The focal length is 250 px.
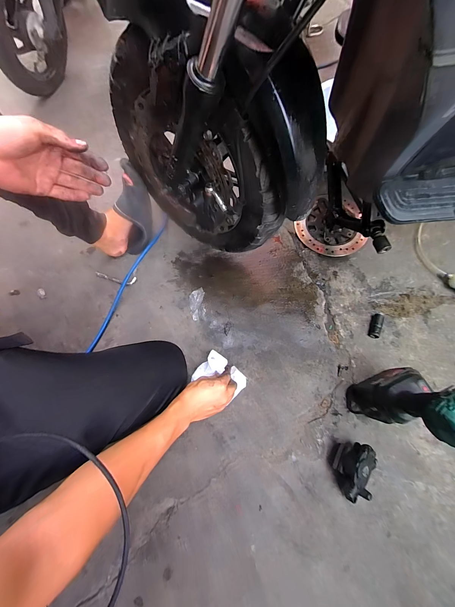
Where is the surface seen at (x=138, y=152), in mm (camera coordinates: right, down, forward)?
(-181, -306, 498)

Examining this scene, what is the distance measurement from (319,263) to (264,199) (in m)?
0.35

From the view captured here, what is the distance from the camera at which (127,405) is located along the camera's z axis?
41.1 cm

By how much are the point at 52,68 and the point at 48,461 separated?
1306 millimetres

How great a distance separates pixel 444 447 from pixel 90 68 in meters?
1.73

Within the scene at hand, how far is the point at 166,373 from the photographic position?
50.2 centimetres

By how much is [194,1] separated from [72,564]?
23.17 inches

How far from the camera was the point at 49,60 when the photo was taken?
2.926ft

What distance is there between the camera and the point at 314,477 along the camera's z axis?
1.677ft

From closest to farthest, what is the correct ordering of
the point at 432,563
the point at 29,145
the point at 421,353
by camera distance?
the point at 29,145
the point at 432,563
the point at 421,353

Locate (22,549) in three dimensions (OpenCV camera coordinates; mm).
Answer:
(-199, 239, 238)

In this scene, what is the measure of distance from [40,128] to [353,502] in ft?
2.60

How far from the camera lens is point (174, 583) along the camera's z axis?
44.2cm

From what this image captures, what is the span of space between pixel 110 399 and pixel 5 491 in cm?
15.6

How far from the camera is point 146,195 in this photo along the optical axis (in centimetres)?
60.1

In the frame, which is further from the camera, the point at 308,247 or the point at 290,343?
the point at 308,247

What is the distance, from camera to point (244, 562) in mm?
459

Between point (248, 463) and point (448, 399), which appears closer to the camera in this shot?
point (448, 399)

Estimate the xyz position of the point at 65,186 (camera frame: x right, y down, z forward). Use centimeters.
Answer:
(-25.1, -18.1, 37.9)

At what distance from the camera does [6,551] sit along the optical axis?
233 mm

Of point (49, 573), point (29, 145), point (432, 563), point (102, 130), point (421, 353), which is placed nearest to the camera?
point (49, 573)

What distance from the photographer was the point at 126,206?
2.036ft

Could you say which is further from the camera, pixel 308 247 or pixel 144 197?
pixel 308 247
